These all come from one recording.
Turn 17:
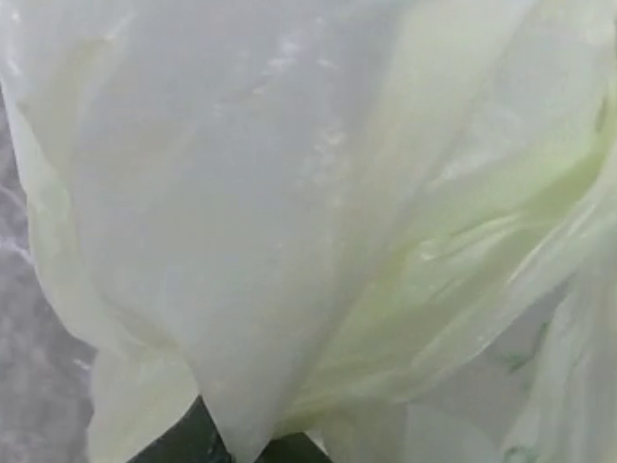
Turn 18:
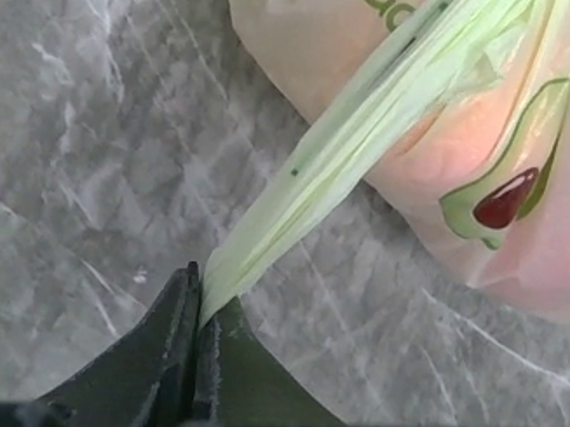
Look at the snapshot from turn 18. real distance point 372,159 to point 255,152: 144 millimeters
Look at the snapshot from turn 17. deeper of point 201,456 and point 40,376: point 40,376
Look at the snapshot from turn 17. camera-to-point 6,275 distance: 371 millimeters
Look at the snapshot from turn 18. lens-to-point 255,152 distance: 273 millimeters
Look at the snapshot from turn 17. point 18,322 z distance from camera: 362 millimeters
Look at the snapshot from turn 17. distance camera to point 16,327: 362 millimeters
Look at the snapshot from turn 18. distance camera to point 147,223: 255 millimeters
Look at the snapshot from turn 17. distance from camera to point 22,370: 354 millimeters
